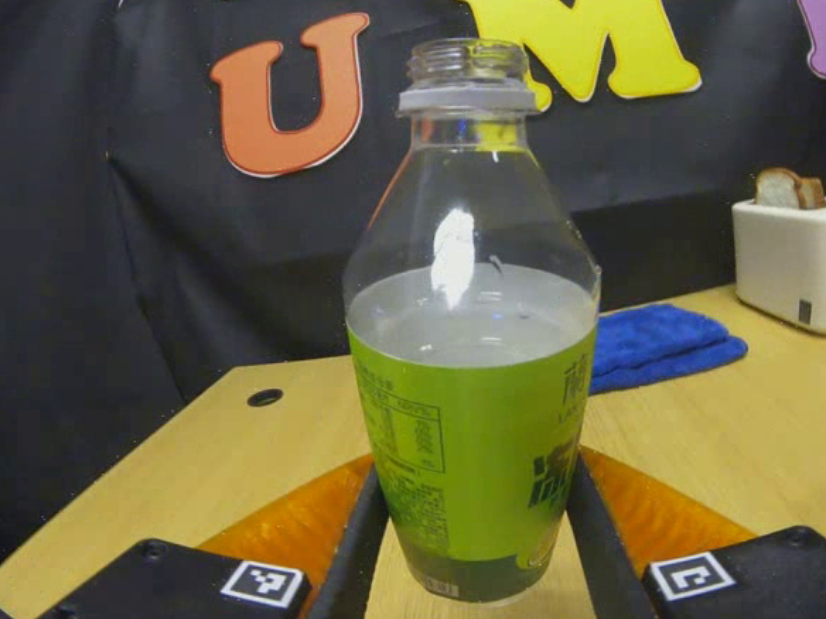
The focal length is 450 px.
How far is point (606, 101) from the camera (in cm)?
59.3
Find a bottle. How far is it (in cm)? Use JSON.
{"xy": [473, 274], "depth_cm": 9.1}
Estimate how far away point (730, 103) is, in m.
0.574
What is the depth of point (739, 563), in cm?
6.1
